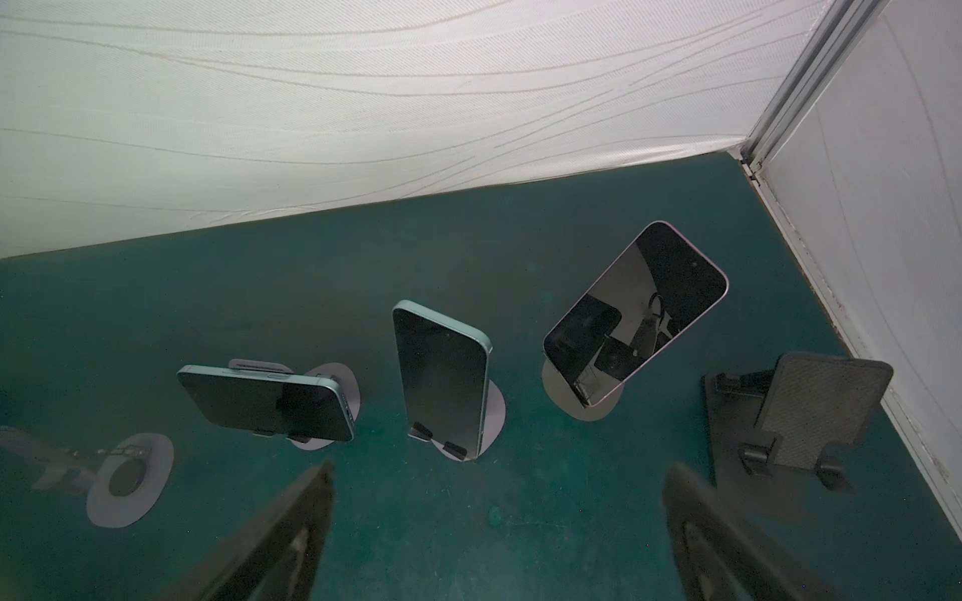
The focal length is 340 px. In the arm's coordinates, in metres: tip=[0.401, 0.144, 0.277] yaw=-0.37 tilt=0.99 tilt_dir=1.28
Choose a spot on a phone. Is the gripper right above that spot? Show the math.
Phone: at (442, 349)
Where the gripper would land: (526, 489)
Error right in the picture ≈ -0.045 m
Error up in the picture ≈ 0.075 m
Picture right, in the arm's axes = (cos(yaw), sin(yaw)) = (cos(-0.37), sin(-0.37)) = (0.932, -0.362)
Picture up, in the arm's axes = (-sin(yaw), cos(yaw)) = (0.362, 0.932)
Move = error right × picture right + error up × picture up = -0.045 × (0.932, -0.362) + 0.075 × (0.362, 0.932) = (-0.015, 0.086) m
Goal = tip + move = (0.401, 0.144) + (-0.015, 0.086) = (0.386, 0.230) m
Distance to move = √((-0.015)² + 0.086²) = 0.087 m
Lined up (within 0.02 m)? 0.087 ≥ 0.02, so no
